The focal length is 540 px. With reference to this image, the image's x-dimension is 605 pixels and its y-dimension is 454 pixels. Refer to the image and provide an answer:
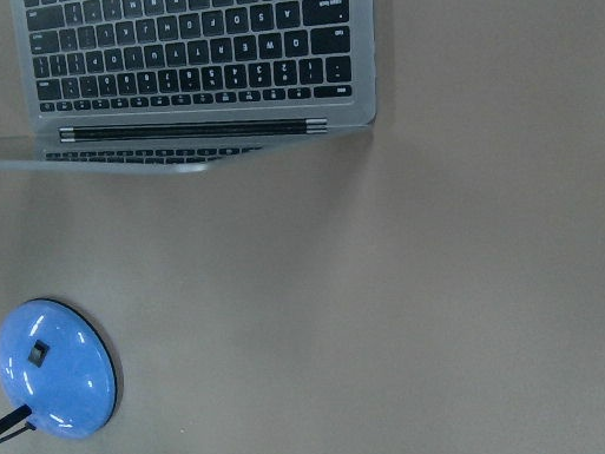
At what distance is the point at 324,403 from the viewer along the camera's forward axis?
0.440 m

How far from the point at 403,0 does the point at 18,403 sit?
522 mm

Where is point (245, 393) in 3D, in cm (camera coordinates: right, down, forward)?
(-4.8, 14.1, 46.8)

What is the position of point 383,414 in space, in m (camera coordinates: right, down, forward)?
(0.062, 0.143, 0.421)

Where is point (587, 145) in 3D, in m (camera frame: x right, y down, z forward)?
(0.170, -0.048, 0.319)

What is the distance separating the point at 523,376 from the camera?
37.0 cm

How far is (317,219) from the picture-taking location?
0.401m

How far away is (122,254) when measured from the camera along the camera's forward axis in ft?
1.586

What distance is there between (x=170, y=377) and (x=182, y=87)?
0.259 m

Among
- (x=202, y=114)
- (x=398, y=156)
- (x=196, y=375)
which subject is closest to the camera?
(x=398, y=156)

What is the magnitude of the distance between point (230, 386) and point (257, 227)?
0.485 ft

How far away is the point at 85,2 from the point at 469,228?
0.339m

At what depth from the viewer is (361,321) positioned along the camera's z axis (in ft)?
1.339

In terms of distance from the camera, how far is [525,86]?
323 millimetres

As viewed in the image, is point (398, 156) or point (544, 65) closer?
point (544, 65)

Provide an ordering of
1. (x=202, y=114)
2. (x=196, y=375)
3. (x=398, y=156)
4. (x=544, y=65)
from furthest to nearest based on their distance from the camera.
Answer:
(x=196, y=375) > (x=202, y=114) > (x=398, y=156) > (x=544, y=65)

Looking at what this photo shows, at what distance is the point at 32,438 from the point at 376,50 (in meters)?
0.544

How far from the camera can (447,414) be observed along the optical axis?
400 mm

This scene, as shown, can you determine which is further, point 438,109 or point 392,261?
point 392,261

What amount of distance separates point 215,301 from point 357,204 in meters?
0.154

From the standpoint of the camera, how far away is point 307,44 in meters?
0.365

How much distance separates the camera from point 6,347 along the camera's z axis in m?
0.550

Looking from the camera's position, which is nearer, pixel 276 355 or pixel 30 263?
pixel 276 355
